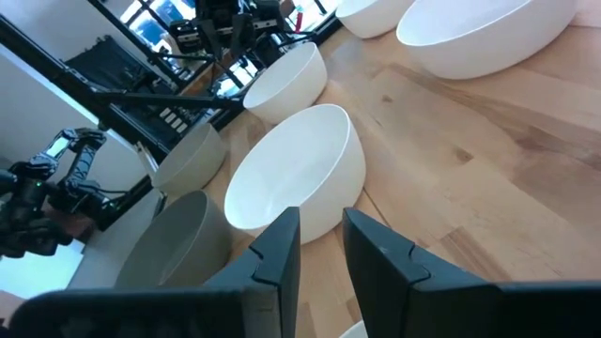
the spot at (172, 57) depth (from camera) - 1968 mm
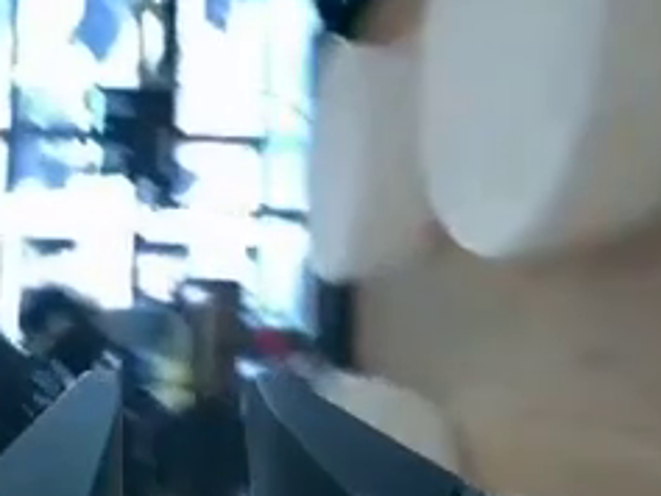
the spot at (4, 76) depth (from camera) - 3940 mm
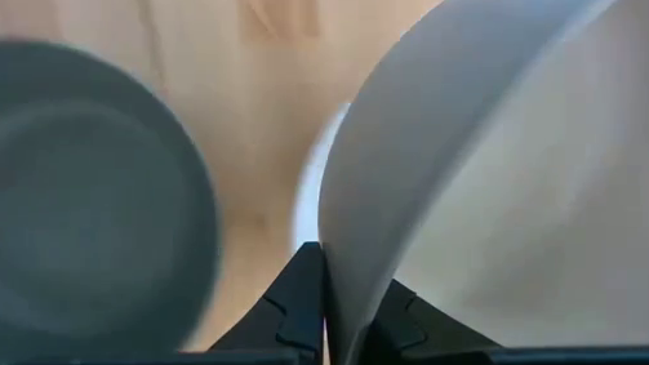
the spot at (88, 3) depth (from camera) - 206 mm
